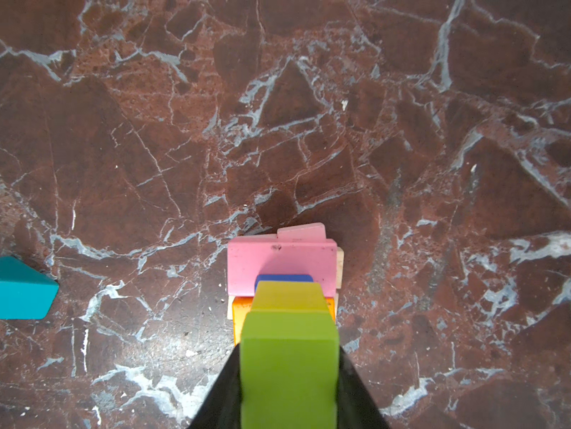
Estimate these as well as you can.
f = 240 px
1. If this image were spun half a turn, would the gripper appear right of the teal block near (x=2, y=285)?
No
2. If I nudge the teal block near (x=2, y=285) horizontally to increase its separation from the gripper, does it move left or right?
Left
